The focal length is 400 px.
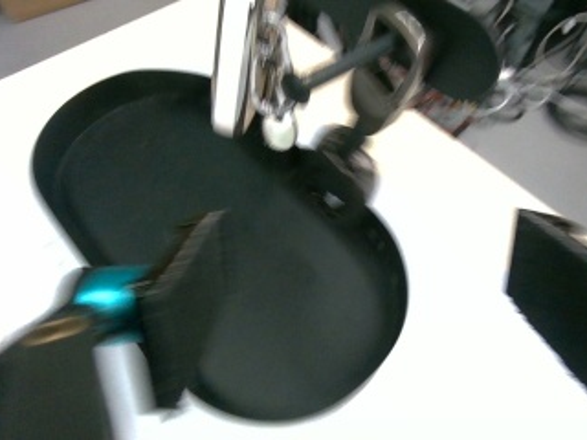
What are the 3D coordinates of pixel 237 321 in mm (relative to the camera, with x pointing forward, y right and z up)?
(249, -34, -63)

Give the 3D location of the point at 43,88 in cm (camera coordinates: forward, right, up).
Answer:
(39.2, -23.4, 12.3)

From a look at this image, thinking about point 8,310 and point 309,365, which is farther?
point 8,310

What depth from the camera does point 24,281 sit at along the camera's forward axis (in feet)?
0.897

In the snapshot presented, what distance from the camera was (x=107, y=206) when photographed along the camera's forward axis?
0.981 ft

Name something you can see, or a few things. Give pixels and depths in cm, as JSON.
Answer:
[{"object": "clamp", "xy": [254, 70], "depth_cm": 16.5}]

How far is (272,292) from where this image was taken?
0.257 meters

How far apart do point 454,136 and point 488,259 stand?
97.8 cm

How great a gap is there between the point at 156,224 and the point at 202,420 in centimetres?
13.4

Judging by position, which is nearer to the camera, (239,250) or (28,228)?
(239,250)

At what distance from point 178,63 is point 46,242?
206 millimetres

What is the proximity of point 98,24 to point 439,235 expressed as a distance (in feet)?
4.916

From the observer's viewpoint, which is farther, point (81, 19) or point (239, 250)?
point (81, 19)

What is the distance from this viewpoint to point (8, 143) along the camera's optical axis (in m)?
0.337

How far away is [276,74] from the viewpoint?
172 millimetres

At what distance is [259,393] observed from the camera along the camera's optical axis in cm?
22.7

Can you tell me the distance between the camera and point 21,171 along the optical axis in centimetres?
32.1

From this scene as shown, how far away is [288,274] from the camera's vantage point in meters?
0.263
